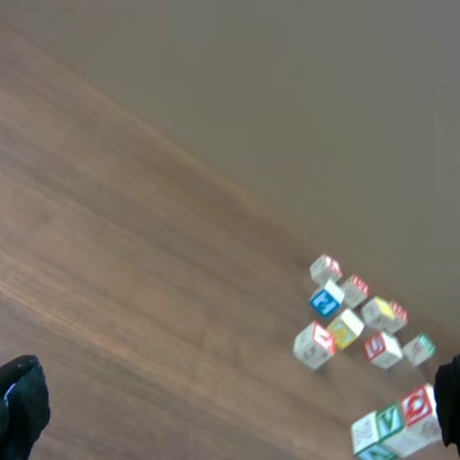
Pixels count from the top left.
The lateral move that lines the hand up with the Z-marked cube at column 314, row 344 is 65 mm to the right.
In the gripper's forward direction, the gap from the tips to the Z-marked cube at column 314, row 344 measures 254 mm.
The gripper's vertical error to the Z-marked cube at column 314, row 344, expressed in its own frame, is 214 mm down.
